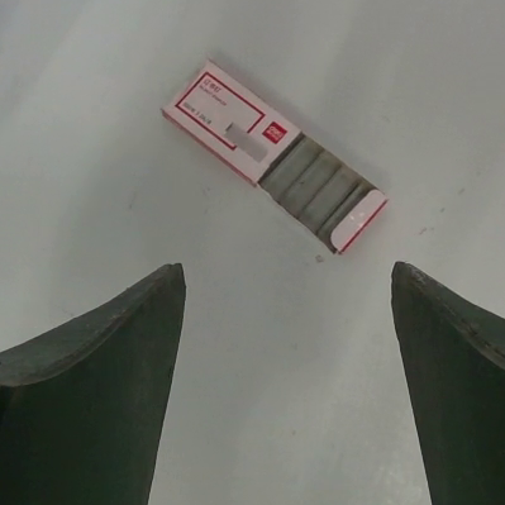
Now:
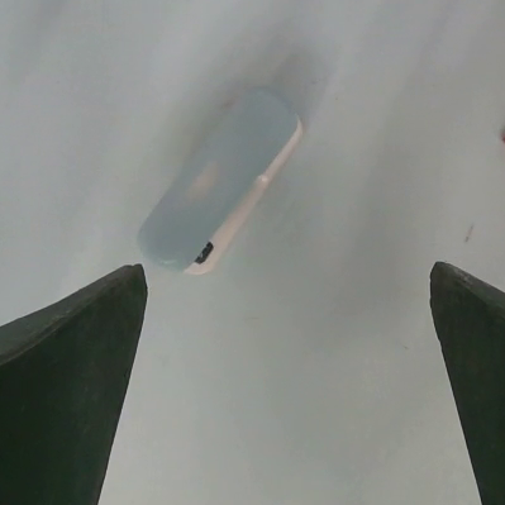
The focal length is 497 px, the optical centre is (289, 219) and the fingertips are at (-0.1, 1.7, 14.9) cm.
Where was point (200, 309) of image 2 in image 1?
out of view
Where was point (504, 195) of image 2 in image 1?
[162, 163]
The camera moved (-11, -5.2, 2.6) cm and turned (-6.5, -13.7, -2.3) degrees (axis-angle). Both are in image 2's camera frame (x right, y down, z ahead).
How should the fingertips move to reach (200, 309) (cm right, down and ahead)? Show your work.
Match in image 1: out of view, so can't triangulate
Estimated depth: about 28.0 cm
Right of the camera = (x - centre x) * depth / focal length = (200 - 289) * 28.0 / 497 = -5.0 cm
Down from the camera = (y - centre y) * depth / focal length = (309 - 219) * 28.0 / 497 = 5.1 cm
From the fingertips = (right, down, depth) - fingertips = (-5.0, 5.1, 28.0) - (-0.1, 1.7, 14.9) = (-4.9, 3.4, 13.1) cm
If I closed now, would that point be between the fingertips? no
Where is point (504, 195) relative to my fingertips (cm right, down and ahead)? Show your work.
Match in image 1: (162, 163)
Lens distortion: small
Without the rotation = (162, 163) rotated by (6.5, 13.7, 2.3) degrees = (286, 105)
Disparity in x = 286 - 504 = -218 px
Pixels from centre = 286 - 289 = -3 px
Depth = (focal length * move right - pixels from centre * move ahead) / disparity = (497 * (-11) - (-3) * 2.6) / (-218) = (-5467 - (-7.8)) / (-218) = -5459.2 / (-218) = 25.0 cm
Right of the camera = (x - centre x) * depth / focal length = (504 - 289) * 25.0 / 497 = 10.8 cm
Down from the camera = (y - centre y) * depth / focal length = (195 - 219) * 25.0 / 497 = -1.2 cm
From the fingertips = (right, down, depth) - fingertips = (10.8, -1.2, 25.0) - (-0.1, 1.7, 14.9) = (10.9, -2.9, 10.1) cm
If I closed now, would that point be between the fingertips? no
